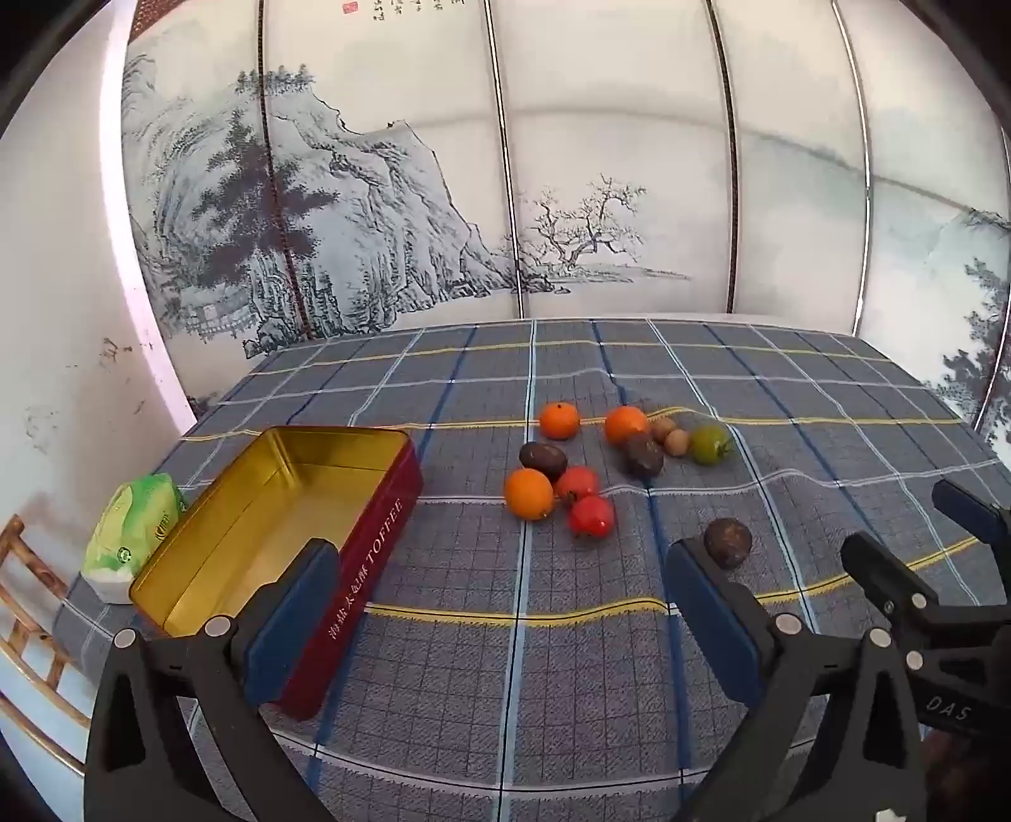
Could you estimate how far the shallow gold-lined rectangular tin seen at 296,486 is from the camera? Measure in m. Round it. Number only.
0.38

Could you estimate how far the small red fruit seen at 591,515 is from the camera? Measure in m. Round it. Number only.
0.28

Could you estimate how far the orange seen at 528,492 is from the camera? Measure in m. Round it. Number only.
0.30

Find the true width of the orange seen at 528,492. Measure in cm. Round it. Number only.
4

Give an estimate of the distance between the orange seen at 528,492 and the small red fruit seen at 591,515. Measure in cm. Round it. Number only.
5

